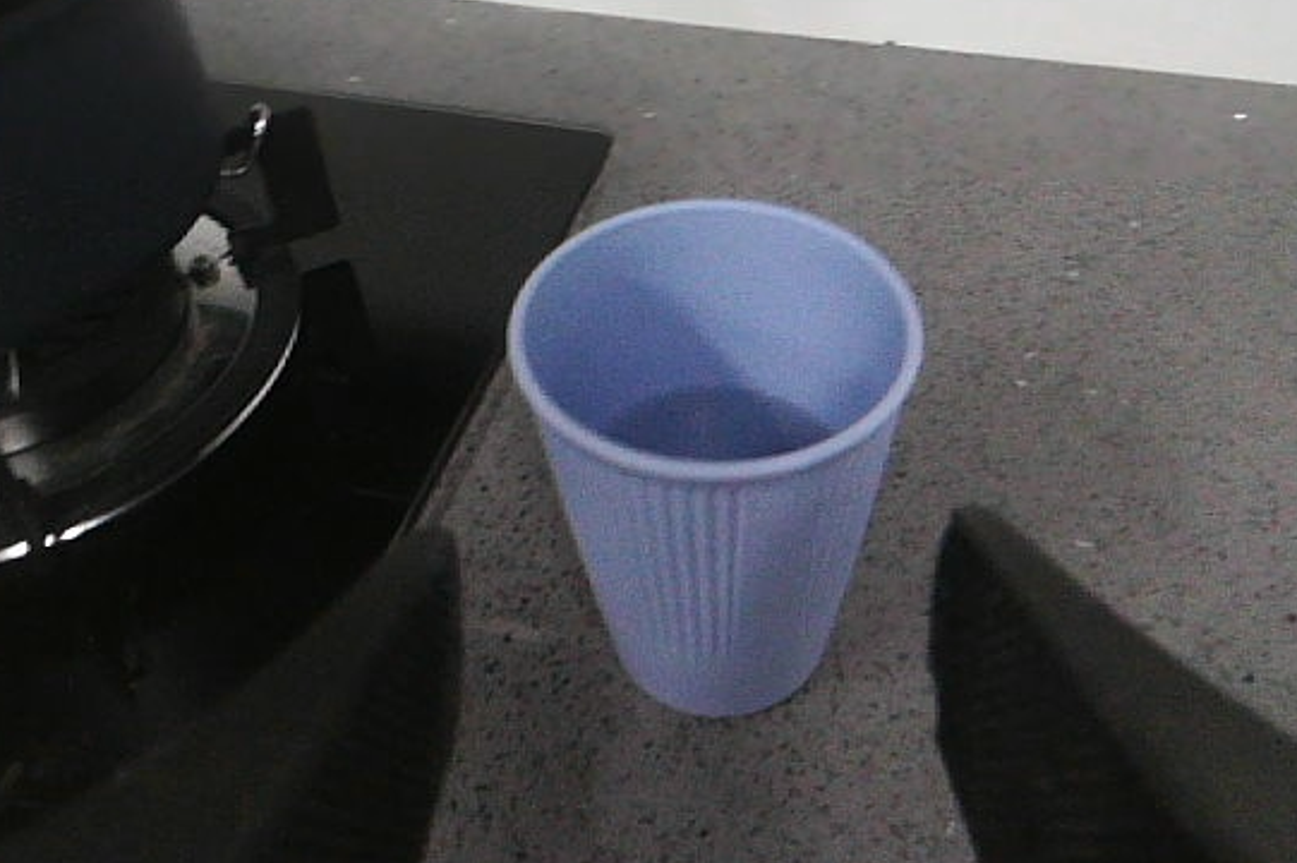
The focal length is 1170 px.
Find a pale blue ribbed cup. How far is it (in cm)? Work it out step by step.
Location: (713, 355)
Endpoints: (665, 204), (826, 642)
Apparent span = √((826 − 665)² + (642 − 204)²) = 467 px
Physical span ≈ 10.9 cm
Distance = focal length × physical span / apparent span = 1170 × 10.9 / 467 = 27.3 cm
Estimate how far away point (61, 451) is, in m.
0.329
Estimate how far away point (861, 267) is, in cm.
25.4
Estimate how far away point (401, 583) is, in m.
0.099
